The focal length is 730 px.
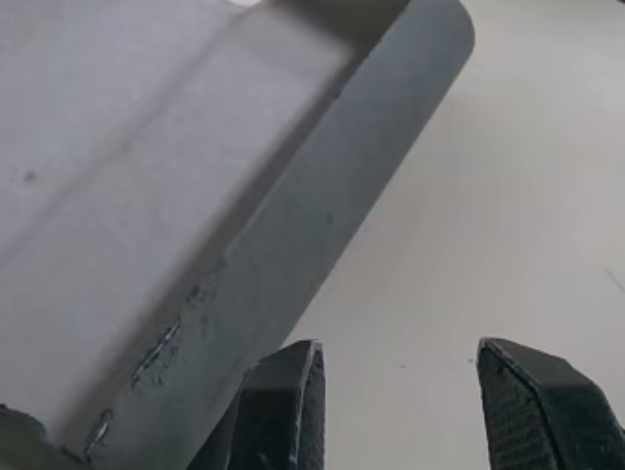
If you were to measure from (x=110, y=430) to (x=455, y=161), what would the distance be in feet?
0.396

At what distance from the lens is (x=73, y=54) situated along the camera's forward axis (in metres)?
0.192

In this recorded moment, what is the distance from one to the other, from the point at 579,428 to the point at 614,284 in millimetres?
115

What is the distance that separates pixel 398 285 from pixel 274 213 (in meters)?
0.044

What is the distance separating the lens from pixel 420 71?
17.6 cm

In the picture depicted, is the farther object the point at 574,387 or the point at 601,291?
the point at 601,291

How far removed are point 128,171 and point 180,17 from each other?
57 millimetres

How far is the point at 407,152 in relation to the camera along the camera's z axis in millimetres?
178

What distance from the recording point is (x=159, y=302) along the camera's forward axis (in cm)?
16.1

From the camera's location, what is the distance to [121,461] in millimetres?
109

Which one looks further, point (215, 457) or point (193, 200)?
point (193, 200)

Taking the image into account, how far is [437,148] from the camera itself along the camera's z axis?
19.7cm

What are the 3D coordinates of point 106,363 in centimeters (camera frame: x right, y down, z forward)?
(-4.3, 2.7, 15.1)

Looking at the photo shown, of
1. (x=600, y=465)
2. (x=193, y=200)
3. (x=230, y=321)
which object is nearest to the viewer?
(x=600, y=465)

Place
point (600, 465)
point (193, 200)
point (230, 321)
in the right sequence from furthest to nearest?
point (193, 200) > point (230, 321) > point (600, 465)

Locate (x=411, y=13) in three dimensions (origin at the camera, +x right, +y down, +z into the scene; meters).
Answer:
(0.023, -0.052, 0.176)

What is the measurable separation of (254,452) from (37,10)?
155 millimetres

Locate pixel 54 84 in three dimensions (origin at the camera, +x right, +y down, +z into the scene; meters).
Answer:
(-0.064, -0.037, 0.188)

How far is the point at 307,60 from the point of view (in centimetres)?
21.0

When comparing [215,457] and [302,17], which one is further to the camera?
[302,17]

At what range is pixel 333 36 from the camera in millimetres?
212

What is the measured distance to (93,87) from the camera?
7.56 inches

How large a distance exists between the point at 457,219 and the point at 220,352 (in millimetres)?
81
